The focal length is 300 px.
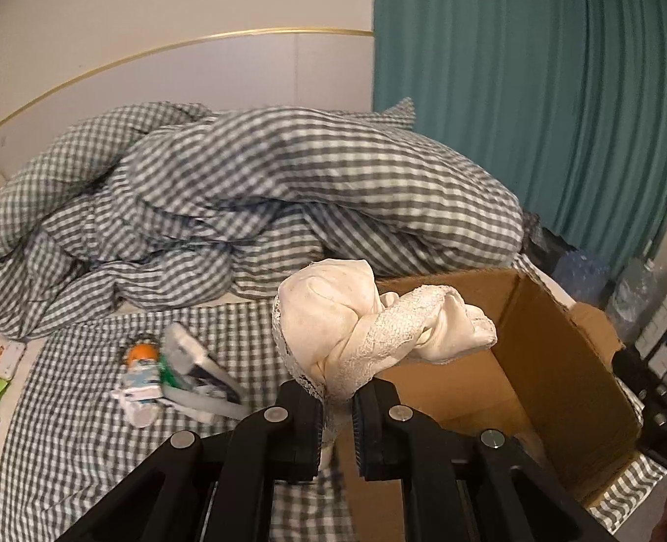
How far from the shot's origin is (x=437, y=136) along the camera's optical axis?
143.3cm

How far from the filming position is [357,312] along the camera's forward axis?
101 millimetres

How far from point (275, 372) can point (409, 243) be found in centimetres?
26.3

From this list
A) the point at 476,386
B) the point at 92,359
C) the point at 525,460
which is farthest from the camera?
the point at 92,359

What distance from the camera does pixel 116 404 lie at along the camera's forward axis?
342 mm

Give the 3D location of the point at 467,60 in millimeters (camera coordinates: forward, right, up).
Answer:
(1191, 695, 1106)

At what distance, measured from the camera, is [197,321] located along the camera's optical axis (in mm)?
492

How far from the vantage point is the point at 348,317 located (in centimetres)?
9.7

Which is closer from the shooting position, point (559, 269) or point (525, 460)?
point (525, 460)

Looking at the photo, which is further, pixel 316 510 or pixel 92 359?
pixel 92 359

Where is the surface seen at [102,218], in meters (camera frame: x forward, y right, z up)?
(0.446, -0.436, 0.102)

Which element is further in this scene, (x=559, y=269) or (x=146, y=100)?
(x=559, y=269)

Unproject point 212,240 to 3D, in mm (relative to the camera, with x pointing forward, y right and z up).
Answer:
(473, -200, 52)

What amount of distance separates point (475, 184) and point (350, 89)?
101.8cm

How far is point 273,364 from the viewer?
428 millimetres

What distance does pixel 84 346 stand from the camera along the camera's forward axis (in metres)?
0.43

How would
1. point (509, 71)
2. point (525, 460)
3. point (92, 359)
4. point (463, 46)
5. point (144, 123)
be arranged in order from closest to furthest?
1. point (525, 460)
2. point (92, 359)
3. point (144, 123)
4. point (463, 46)
5. point (509, 71)

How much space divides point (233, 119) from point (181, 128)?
9.4 cm

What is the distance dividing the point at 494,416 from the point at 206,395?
1.267 ft

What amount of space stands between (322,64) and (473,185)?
1041 millimetres

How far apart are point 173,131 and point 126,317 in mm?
354

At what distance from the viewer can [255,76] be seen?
3.412 feet

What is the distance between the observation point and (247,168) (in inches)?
15.85
